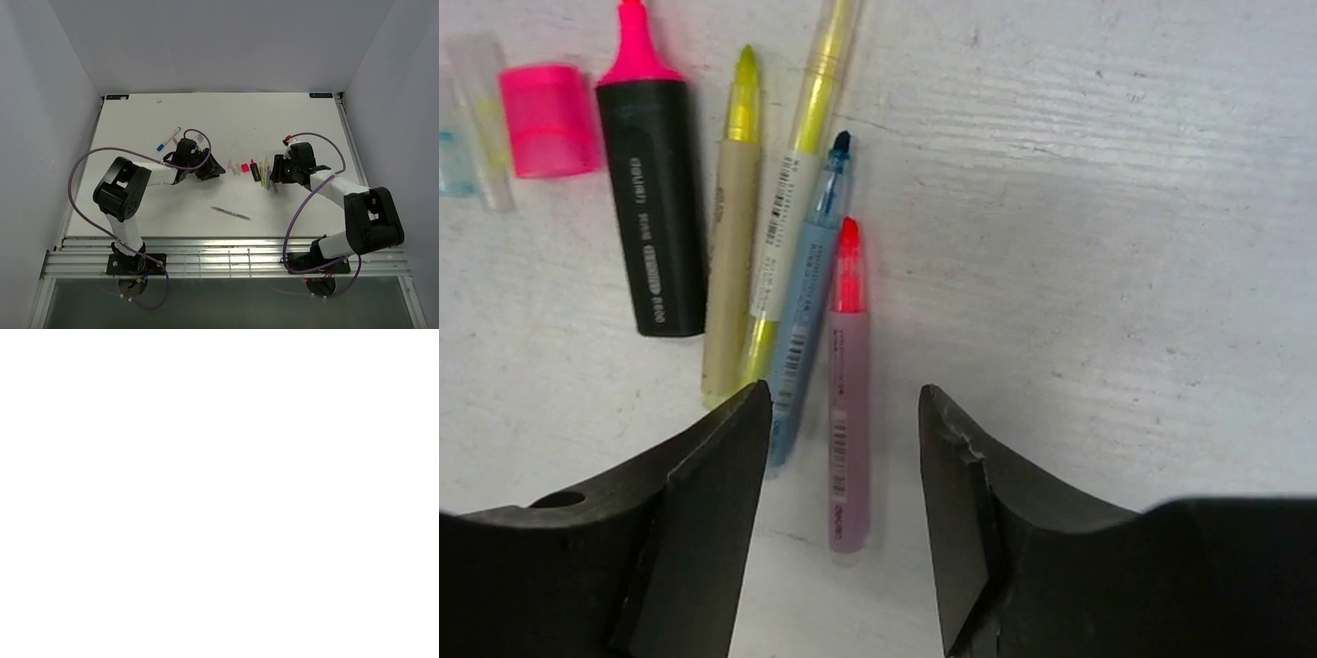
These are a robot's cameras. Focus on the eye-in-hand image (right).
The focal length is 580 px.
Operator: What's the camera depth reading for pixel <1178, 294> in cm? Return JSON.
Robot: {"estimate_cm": 14.8}
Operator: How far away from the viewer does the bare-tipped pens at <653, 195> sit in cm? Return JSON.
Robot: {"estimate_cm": 16.3}
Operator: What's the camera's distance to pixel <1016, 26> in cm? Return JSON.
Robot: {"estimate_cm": 14.5}
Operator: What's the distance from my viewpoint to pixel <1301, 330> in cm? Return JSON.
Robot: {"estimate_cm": 14.3}
